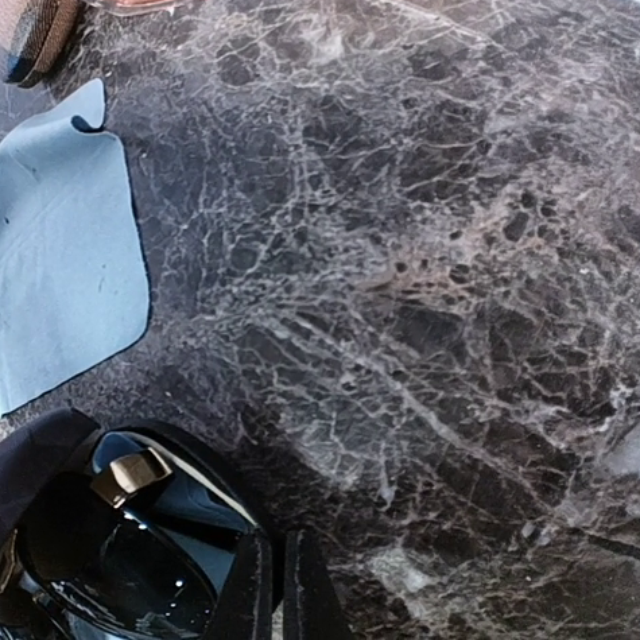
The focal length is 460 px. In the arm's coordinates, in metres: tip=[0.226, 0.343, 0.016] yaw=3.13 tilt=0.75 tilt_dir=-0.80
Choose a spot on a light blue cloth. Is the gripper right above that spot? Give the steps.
Light blue cloth: at (47, 256)
Spot straight below the gripper: (280, 550)
Offset right in the image ≈ -0.111 m
Offset up in the image ≈ 0.081 m
Image right, in the arm's axes = (cos(yaw), sin(yaw)) = (cos(3.13), sin(3.13)) = (-1.000, 0.012)
Image up, in the arm's axes = (-sin(yaw), cos(yaw)) = (-0.012, -1.000)
Move = offset right × image right + offset up × image up = -0.111 × (-1.000, 0.012) + 0.081 × (-0.012, -1.000) = (0.110, -0.082) m
New position = tip + move = (0.226, 0.343) + (0.110, -0.082) = (0.336, 0.261) m
Length of the move = √(0.110² + (-0.082)²) = 0.137 m
Lined up (within 0.02 m)? 0.137 ≥ 0.02, so no
